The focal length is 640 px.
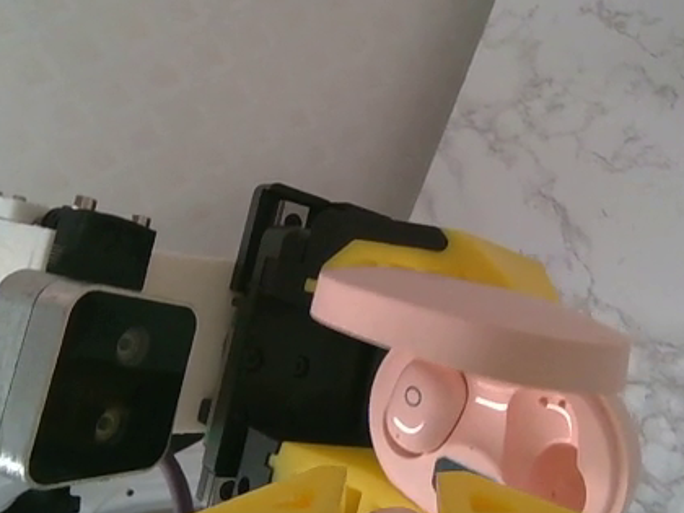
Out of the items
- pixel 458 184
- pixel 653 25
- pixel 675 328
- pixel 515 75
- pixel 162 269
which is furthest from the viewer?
pixel 458 184

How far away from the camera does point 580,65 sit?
0.557 metres

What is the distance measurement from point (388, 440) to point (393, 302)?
0.053 m

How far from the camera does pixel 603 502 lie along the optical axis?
4.31 inches

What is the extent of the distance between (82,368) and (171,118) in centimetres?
58.0

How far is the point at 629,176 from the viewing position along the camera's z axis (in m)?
0.488

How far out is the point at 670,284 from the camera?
439mm

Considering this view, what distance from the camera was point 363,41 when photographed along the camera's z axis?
0.723 metres

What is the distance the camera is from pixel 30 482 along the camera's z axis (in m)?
0.129

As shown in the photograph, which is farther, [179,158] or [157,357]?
[179,158]

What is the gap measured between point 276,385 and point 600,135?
0.436 meters

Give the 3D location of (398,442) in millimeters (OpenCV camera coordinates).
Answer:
(12, 40, 137)

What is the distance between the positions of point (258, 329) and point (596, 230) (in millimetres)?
404

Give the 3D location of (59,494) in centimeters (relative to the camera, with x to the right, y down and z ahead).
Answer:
(-20.4, 17.2, 47.9)

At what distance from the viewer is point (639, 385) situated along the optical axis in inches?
17.61

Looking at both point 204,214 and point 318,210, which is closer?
point 318,210

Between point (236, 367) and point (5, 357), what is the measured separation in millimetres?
59

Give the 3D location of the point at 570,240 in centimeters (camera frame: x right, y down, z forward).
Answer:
(19.4, -1.4, 53.1)

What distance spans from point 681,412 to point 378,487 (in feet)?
1.158

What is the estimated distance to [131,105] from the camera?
657 millimetres

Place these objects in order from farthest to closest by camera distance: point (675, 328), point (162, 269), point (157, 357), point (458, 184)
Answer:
point (458, 184) → point (675, 328) → point (162, 269) → point (157, 357)

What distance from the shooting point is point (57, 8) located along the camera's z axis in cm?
60.0

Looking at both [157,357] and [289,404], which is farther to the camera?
[289,404]
